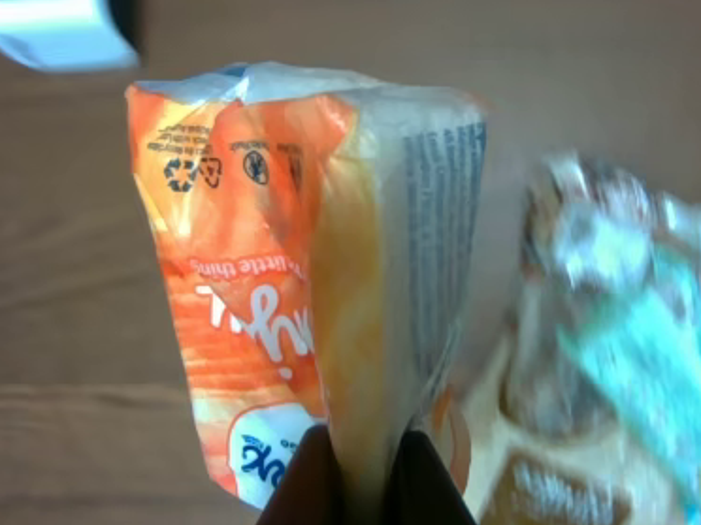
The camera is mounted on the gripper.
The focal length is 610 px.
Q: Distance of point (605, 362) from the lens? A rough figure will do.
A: 0.31 meters
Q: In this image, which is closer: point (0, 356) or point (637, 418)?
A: point (637, 418)
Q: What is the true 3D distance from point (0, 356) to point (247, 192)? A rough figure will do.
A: 0.43 meters
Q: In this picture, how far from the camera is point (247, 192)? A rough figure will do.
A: 0.09 meters
